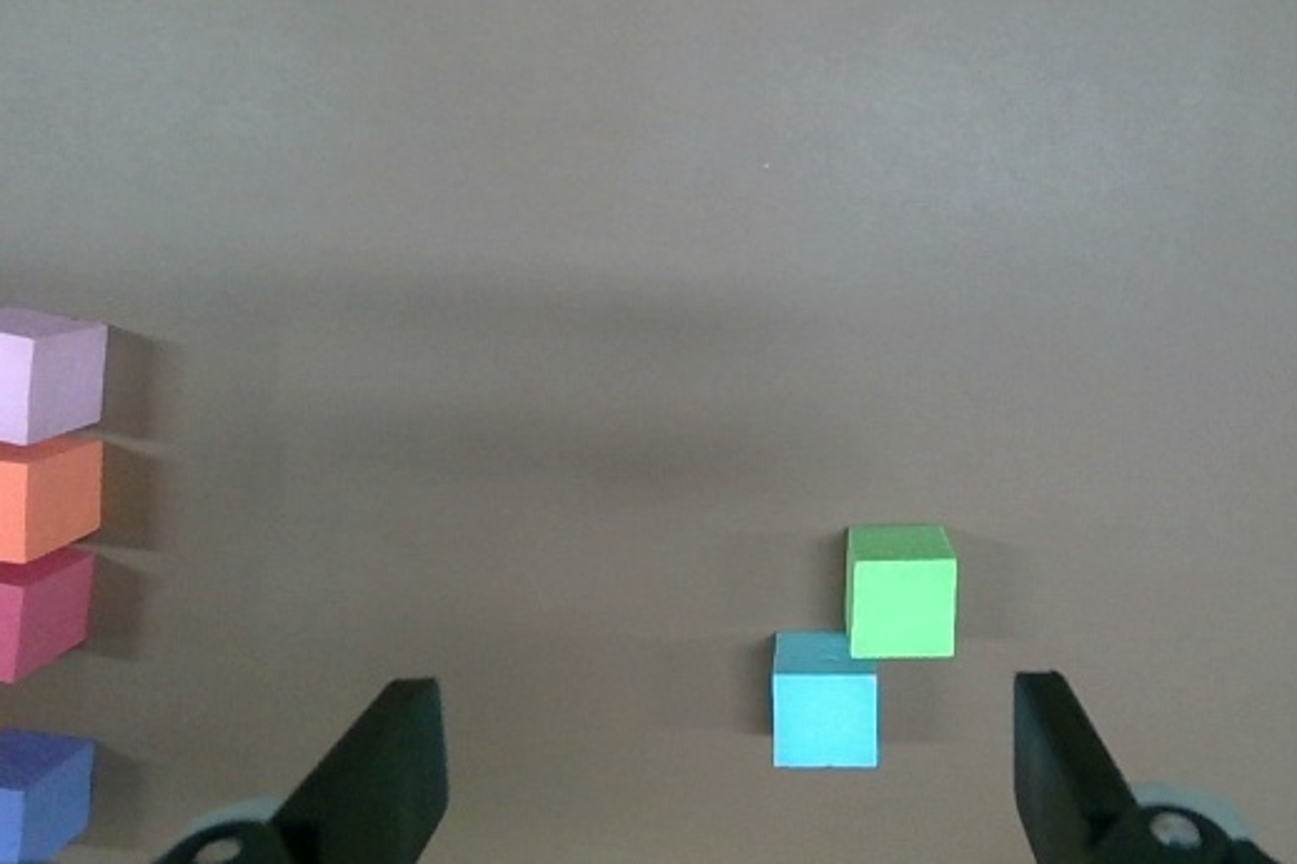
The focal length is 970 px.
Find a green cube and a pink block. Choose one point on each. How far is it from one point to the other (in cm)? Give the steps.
Green cube: pixel (897, 567), depth ≈ 55.3 cm
Pink block: pixel (41, 599), depth ≈ 57.6 cm
Difference in the image plane ≈ 51.1 cm
Depth difference = 57.6 − 55.3 = 2.3 cm
Total distance = √(difference in the image plane² + depth difference²) = √(51.1² + 2.3²) = 51.2 cm
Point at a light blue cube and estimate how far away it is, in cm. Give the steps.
Location: (825, 692)
Opposite edges: (826, 632), (826, 767)
Size in pixels = 767 − 632 = 135 px
Real size ≈ 7.8 cm
Depth = focal length × real size ÷ size in pixels = 970 × 7.8 ÷ 135 = 56.0 cm
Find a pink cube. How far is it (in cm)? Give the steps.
Location: (46, 356)
Opposite edges: (47, 314), (47, 437)
Size in pixels = 437 − 314 = 123 px
Real size ≈ 7.4 cm
Depth = focal length × real size ÷ size in pixels = 970 × 7.4 ÷ 123 = 58.4 cm
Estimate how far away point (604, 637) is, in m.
0.619
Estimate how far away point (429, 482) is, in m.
0.606
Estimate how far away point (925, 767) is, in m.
0.629
